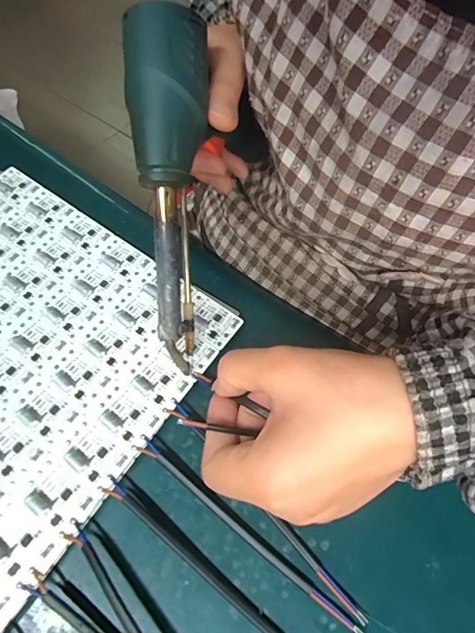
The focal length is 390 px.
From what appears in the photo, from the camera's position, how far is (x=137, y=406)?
24.0cm

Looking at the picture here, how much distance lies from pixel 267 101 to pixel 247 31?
0.040 m

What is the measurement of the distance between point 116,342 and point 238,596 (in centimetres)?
15.5

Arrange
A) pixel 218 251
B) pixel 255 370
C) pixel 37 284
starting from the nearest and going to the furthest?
pixel 255 370 → pixel 37 284 → pixel 218 251

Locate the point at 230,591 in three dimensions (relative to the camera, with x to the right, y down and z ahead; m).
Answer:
(-0.003, 0.136, 0.202)

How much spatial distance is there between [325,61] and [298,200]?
0.233 feet

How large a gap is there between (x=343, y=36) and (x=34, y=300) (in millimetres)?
242

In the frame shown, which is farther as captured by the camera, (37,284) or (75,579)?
(37,284)

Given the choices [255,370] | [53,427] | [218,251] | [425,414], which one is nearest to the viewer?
[425,414]

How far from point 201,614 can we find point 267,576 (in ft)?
0.117

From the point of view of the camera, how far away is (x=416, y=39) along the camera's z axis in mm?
153

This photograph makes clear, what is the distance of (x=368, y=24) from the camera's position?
15.6cm

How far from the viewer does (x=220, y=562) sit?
0.210 meters

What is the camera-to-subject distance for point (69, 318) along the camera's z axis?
267 millimetres

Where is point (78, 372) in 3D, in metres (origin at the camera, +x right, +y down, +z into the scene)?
(-0.098, 0.033, 0.251)

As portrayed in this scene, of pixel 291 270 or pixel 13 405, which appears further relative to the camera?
pixel 291 270

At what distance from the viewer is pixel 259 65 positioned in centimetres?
20.4

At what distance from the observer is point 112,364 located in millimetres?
252

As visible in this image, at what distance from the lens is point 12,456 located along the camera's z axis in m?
0.231

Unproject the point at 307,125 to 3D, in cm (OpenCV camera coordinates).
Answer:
(3.7, -10.0, 19.6)

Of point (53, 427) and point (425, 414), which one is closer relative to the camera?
point (425, 414)

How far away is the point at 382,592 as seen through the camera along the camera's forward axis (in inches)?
7.85

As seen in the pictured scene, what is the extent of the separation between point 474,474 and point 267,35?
238 millimetres
